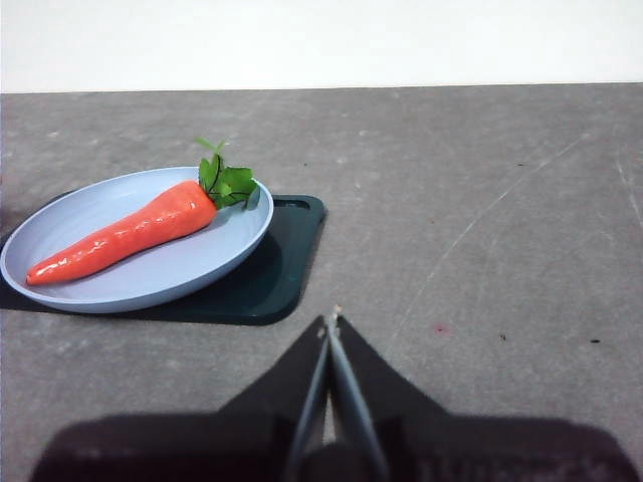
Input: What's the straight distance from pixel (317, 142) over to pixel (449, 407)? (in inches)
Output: 15.2 inches.
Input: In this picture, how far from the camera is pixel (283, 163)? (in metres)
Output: 0.511 metres.
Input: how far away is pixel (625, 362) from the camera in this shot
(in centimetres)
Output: 25.7 centimetres.
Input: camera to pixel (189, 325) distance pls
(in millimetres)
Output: 303 millimetres.
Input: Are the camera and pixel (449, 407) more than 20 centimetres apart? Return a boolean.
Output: True
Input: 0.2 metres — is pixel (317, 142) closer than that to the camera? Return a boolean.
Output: False
